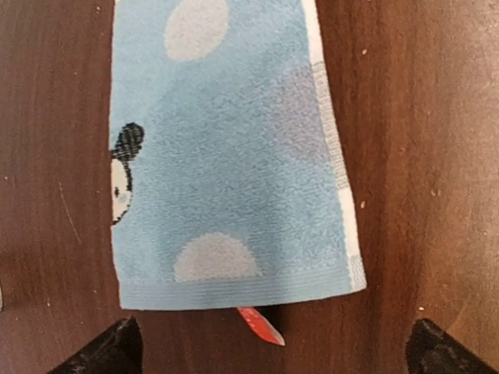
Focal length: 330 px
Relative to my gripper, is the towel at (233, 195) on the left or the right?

left

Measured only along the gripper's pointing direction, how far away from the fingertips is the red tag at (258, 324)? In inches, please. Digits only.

1.8

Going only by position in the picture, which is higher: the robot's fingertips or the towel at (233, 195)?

The towel at (233, 195)

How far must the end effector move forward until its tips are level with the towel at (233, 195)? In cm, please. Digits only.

7.8

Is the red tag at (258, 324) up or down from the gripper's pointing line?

down

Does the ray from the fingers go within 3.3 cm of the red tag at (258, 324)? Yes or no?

No

